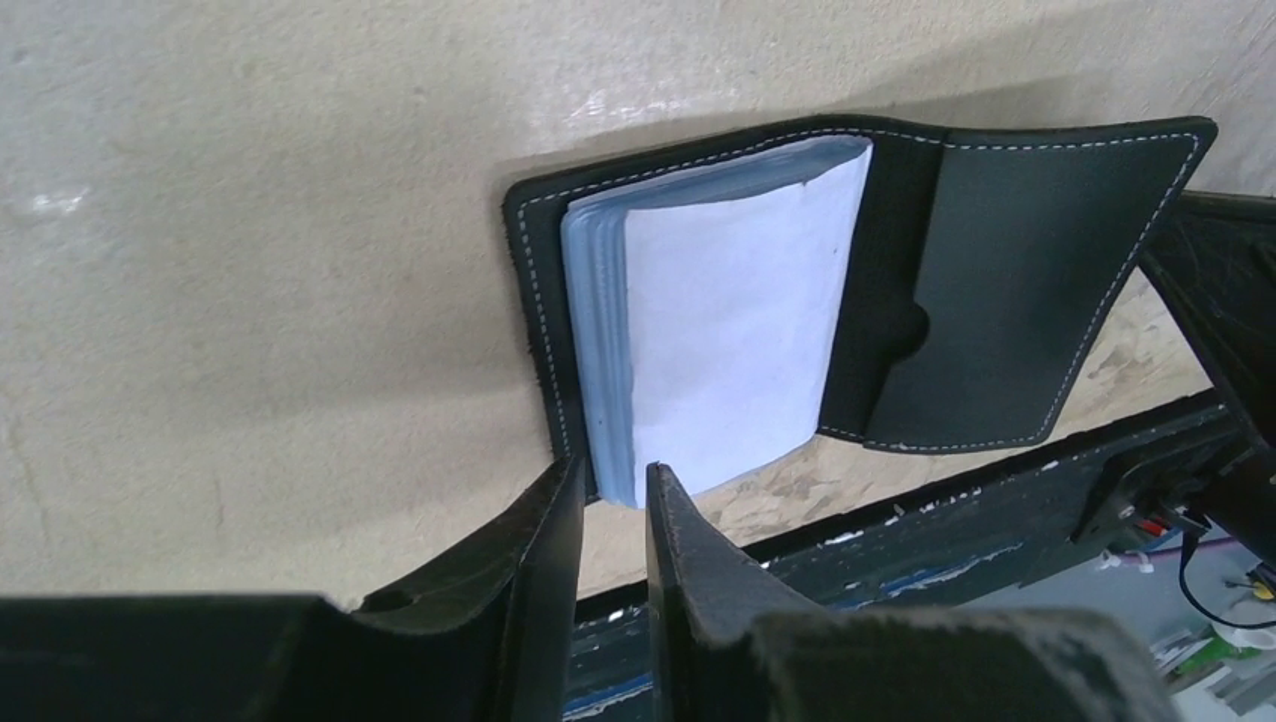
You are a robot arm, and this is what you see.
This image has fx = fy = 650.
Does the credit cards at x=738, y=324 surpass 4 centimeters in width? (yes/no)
yes
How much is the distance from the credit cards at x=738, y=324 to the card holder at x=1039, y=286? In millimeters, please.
81
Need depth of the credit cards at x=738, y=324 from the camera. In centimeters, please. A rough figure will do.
15
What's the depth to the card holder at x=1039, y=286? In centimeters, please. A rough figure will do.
16
